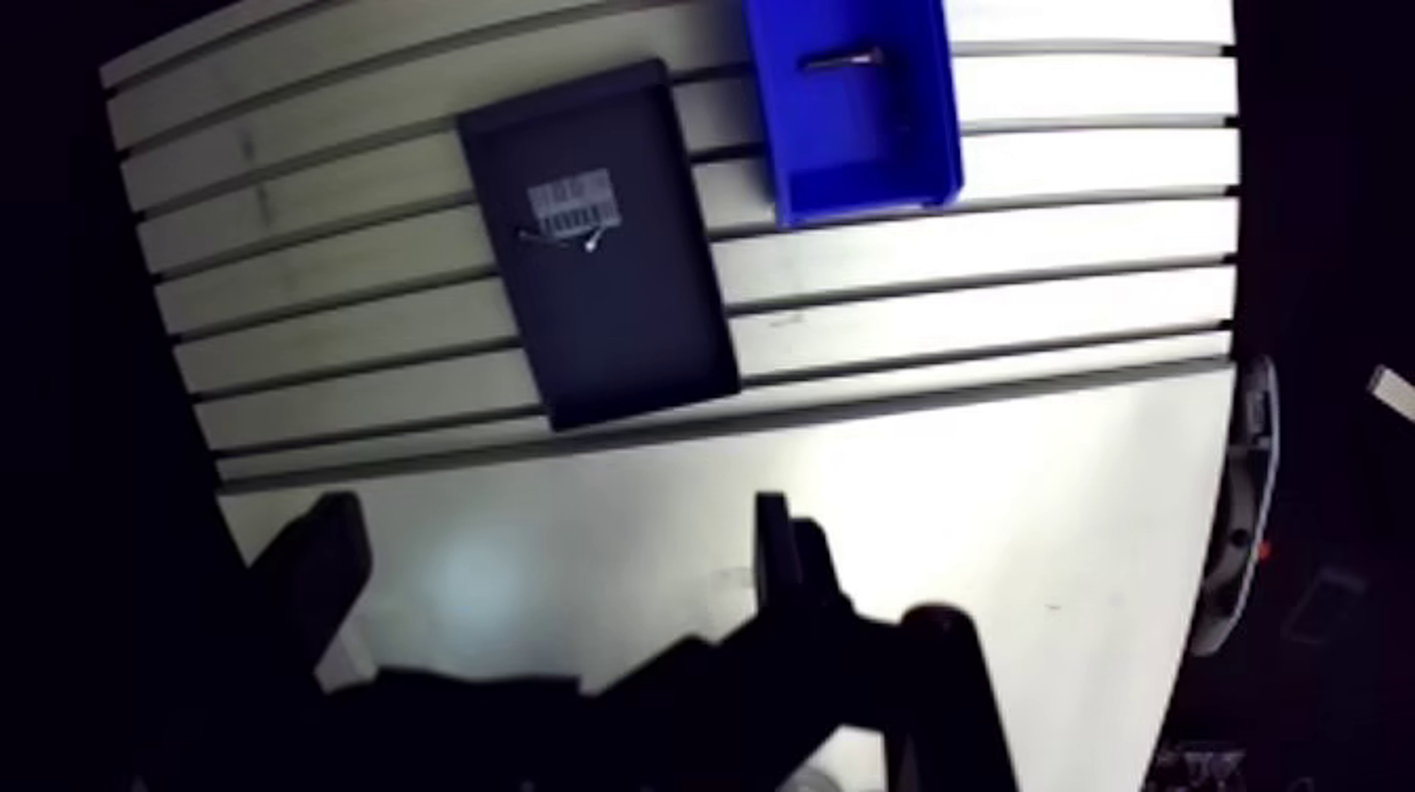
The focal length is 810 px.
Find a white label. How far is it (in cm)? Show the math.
Location: (571, 201)
Endpoints: (538, 216), (613, 196)
Size in the image = √((613 - 538)² + (216 - 196)²) = 78 px
Physical size ≈ 4.8 cm
Distance from the camera = focal length × physical size / size in the image = 810 × 4.8 / 78 = 49.8 cm
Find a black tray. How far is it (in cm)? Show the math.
Location: (578, 154)
Endpoints: (501, 273), (701, 224)
Size in the image = √((701 - 501)² + (273 - 224)²) = 206 px
Physical size ≈ 12.7 cm
Distance from the camera = focal length × physical size / size in the image = 810 × 12.7 / 206 = 49.9 cm
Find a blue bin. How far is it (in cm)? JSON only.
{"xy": [862, 119], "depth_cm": 45.6}
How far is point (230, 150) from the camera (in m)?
0.466
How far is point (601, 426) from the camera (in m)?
0.552
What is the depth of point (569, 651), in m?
0.618
